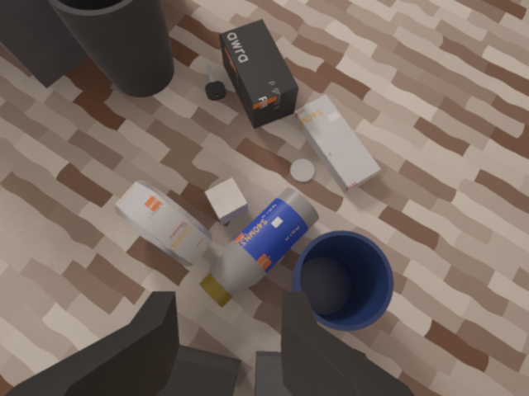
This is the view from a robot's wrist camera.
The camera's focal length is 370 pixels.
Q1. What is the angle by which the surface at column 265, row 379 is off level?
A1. 0°

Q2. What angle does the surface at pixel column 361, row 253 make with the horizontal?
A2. 87°

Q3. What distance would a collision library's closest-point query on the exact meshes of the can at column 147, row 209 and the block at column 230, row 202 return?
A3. 1.7 centimeters

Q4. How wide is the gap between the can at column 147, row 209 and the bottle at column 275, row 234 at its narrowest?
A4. 1.3 centimeters

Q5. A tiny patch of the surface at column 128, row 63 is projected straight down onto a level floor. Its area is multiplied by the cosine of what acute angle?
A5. 86°

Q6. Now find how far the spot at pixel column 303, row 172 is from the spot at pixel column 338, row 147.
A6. 4.3 centimeters

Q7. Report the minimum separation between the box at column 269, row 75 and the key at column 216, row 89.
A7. 0.9 centimeters

